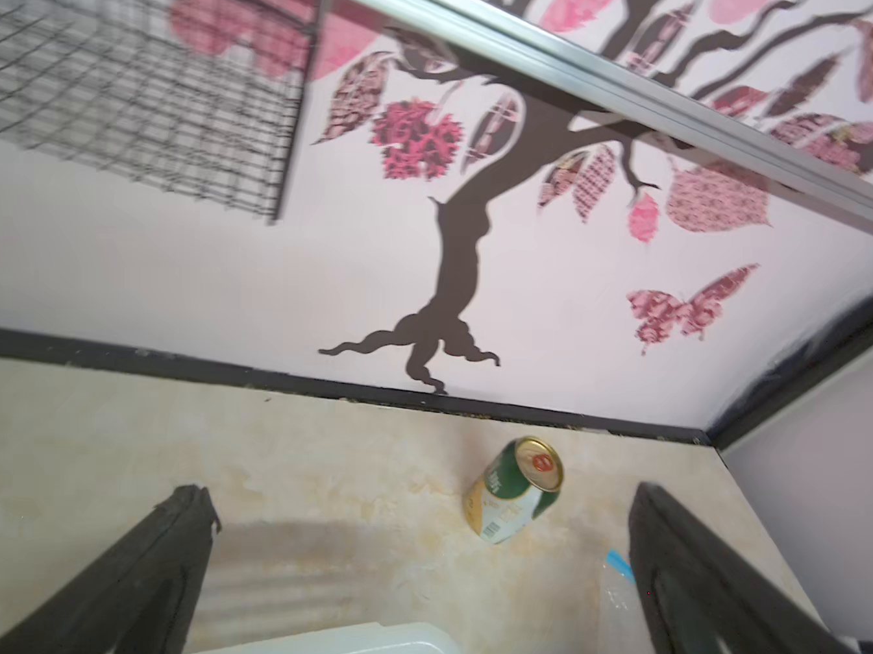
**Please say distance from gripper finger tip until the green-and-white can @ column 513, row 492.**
376 mm

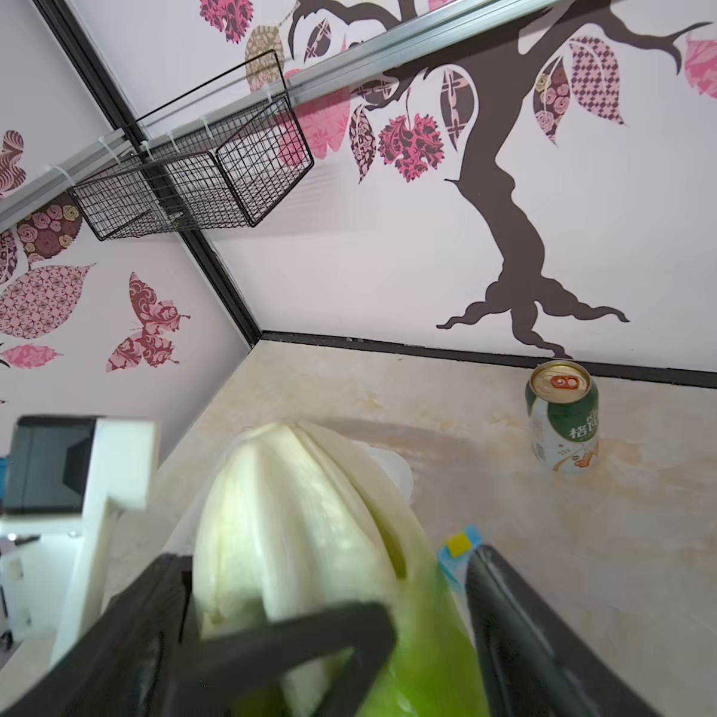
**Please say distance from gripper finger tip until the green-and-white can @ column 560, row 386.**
389 mm

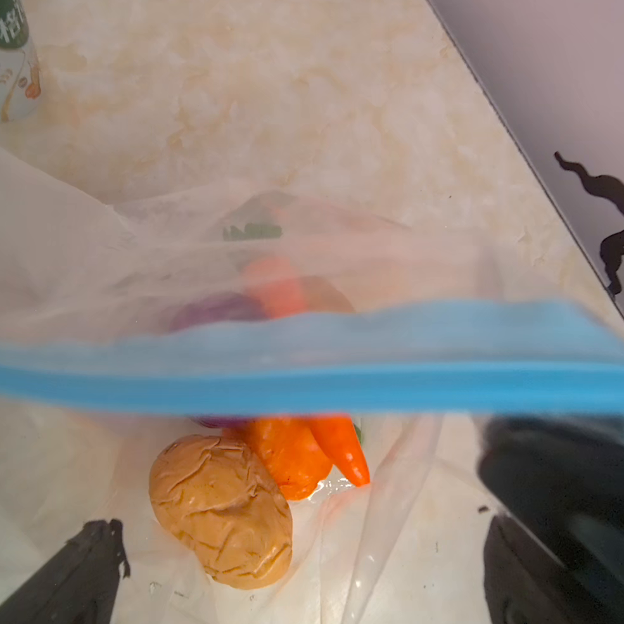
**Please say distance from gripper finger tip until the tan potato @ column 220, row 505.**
119 mm

